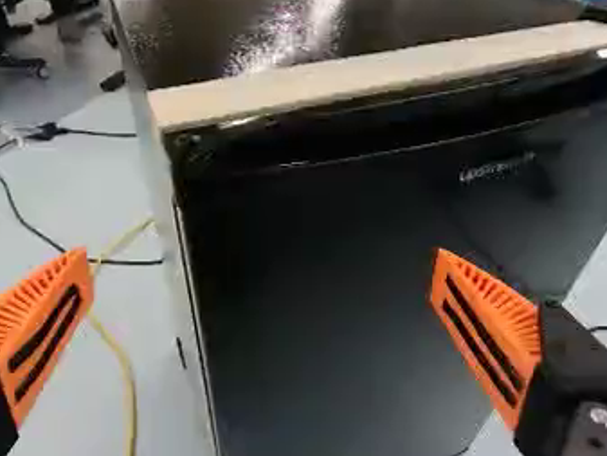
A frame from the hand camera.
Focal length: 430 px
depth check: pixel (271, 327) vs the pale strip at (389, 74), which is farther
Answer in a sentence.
The more distant is pixel (271, 327).

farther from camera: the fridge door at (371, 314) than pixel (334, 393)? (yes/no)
No

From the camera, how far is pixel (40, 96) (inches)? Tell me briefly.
Roughly 73.2 inches from the viewpoint.

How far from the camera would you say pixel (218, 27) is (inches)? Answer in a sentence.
I'd say 13.9 inches.

